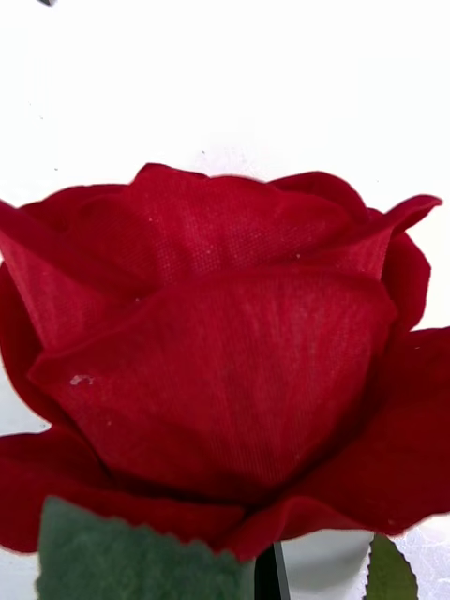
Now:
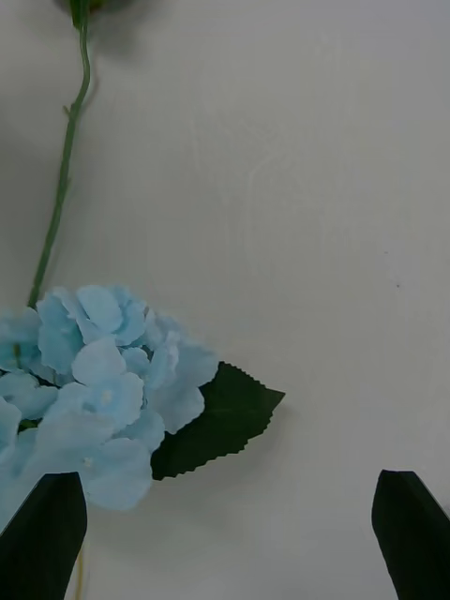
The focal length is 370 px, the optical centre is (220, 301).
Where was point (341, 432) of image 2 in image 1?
out of view
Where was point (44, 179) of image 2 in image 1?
out of view
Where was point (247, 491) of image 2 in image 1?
out of view
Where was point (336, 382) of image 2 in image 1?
out of view
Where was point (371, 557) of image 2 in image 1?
out of view
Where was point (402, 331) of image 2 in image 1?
out of view
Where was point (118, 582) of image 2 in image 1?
out of view
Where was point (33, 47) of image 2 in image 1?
out of view
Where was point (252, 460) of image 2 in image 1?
out of view
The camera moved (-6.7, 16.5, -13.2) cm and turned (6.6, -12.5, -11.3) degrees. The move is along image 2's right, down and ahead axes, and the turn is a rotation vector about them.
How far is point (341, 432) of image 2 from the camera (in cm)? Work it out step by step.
In image 1: out of view, so can't triangulate
Depth: about 23.0 cm
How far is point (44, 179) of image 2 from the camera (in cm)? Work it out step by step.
In image 1: out of view, so can't triangulate
Depth: about 28.2 cm
